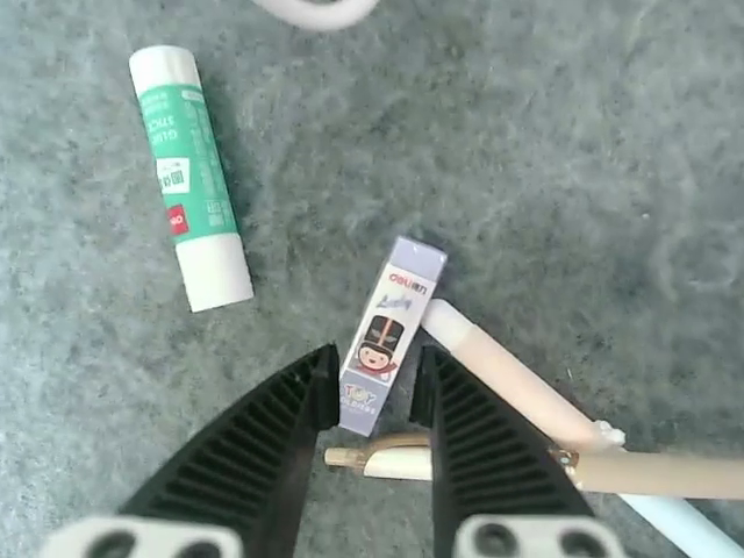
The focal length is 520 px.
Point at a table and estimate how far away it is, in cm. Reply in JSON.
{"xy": [606, 174], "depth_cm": 15.8}
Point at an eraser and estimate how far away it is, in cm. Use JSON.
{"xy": [393, 306], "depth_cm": 15.2}
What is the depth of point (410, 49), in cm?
16.4
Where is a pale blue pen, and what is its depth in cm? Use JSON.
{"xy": [680, 526], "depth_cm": 15.5}
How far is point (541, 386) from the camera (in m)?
0.158
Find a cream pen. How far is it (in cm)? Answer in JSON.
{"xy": [500, 371], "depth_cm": 15.7}
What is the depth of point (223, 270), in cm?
16.2
